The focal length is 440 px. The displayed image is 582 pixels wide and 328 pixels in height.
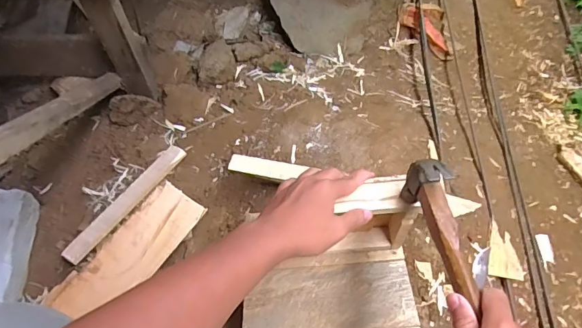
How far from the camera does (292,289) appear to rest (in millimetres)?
607

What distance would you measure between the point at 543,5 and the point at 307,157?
89.3 centimetres

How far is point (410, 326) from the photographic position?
0.582 metres

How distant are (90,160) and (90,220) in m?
0.157

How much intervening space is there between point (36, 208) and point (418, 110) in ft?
2.591

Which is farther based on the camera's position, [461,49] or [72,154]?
[461,49]

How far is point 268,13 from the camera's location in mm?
1123

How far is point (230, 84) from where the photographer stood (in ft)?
3.134

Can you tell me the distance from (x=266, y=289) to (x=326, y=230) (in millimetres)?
206

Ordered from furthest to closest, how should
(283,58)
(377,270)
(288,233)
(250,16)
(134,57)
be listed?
(250,16) → (283,58) → (134,57) → (377,270) → (288,233)

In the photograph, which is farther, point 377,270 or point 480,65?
point 480,65

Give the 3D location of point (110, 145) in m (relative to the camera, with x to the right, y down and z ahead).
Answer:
(-0.370, -0.039, 0.910)

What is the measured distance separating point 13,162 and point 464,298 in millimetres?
876

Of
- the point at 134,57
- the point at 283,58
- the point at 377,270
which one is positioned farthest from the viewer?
the point at 283,58

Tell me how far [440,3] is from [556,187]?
54.0cm

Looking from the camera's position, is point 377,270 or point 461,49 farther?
point 461,49

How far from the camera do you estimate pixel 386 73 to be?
1020 millimetres

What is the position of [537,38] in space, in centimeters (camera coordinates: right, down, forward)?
(66.0, -33.7, 115.9)

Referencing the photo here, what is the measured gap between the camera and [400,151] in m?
0.844

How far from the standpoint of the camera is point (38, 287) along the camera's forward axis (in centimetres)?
80.5

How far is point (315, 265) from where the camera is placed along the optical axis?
622mm

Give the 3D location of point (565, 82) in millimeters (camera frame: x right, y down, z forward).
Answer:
(686, -203, 1083)

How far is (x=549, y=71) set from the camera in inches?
43.41
